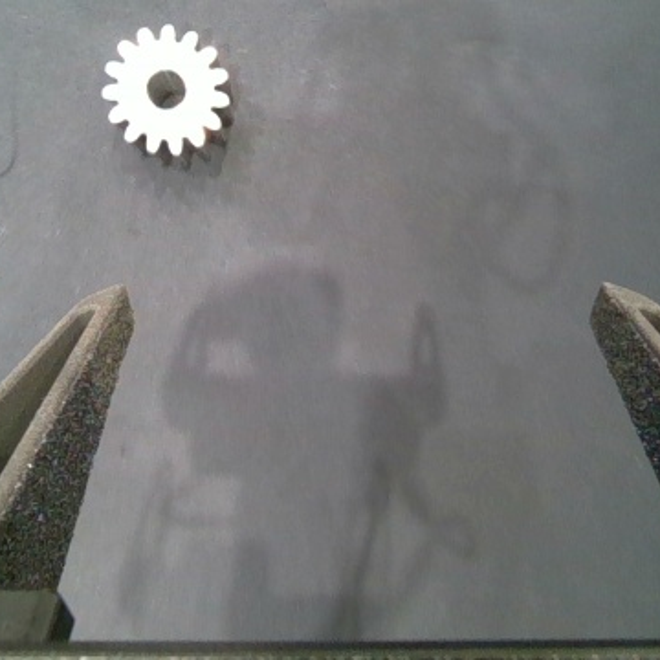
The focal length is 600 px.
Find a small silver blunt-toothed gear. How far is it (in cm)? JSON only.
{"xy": [165, 94], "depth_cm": 25.6}
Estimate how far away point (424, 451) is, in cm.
29.0
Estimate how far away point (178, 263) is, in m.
0.274
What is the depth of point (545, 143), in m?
0.278
